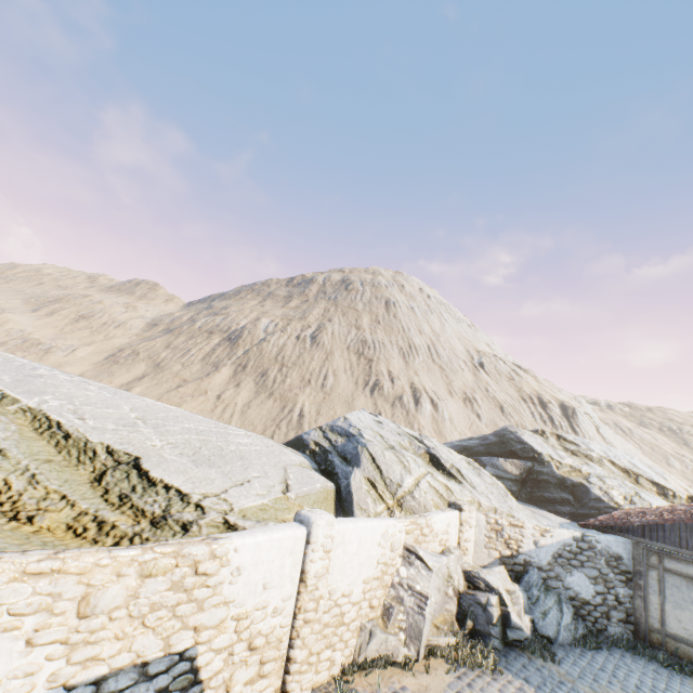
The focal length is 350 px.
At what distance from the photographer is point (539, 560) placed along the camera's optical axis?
11.2 meters

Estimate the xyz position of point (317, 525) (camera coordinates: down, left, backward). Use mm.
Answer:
(3636, 582, -7031)

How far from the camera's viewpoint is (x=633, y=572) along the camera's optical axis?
11133 mm

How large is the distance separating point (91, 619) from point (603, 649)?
44.0 feet

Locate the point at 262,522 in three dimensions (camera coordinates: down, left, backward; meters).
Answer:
(4.34, 2.07, -8.54)

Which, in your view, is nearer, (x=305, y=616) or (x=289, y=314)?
(x=305, y=616)

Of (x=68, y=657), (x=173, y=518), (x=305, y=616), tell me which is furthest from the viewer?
(x=173, y=518)

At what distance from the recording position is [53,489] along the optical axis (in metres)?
7.46

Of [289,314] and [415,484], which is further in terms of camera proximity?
[289,314]

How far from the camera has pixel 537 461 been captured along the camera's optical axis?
24.1 meters

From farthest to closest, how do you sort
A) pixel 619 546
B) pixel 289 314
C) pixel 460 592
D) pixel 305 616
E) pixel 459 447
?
pixel 289 314 > pixel 459 447 > pixel 619 546 > pixel 460 592 > pixel 305 616

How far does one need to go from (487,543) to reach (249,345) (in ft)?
162

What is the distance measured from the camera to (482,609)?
9547mm

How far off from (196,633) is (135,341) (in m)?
66.5

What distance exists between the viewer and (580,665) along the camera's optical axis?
920cm

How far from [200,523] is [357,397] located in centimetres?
3864

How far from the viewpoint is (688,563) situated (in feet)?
34.1

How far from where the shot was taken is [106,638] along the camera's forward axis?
4.64 m

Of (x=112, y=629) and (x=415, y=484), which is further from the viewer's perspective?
(x=415, y=484)

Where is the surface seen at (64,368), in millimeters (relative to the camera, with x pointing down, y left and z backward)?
(3069, 38999, -47906)

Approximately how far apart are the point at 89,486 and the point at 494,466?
23.1 metres

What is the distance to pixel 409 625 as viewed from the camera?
8477mm

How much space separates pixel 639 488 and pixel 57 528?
2964cm
